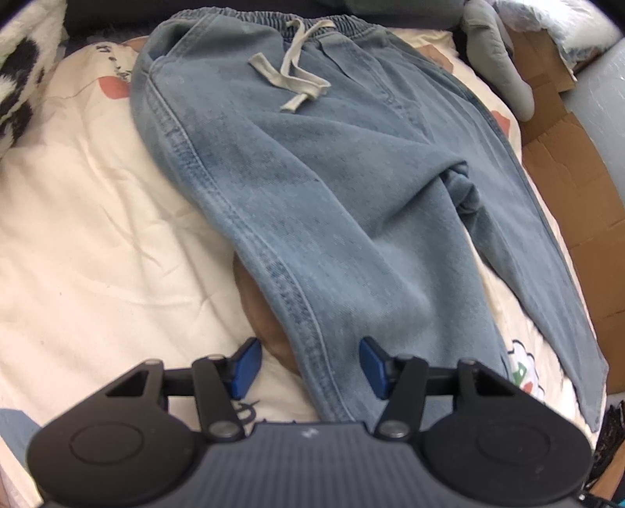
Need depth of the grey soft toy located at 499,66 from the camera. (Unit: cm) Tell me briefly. 36.5 centimetres.
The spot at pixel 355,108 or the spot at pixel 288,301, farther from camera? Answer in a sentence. The spot at pixel 355,108 is deeper.
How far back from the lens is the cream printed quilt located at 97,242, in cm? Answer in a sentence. That's 13.7 centimetres.
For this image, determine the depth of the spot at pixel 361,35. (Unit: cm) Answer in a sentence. I'd say 30.9 centimetres.
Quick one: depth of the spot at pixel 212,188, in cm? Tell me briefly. Roughly 14.3 centimetres from the viewpoint.
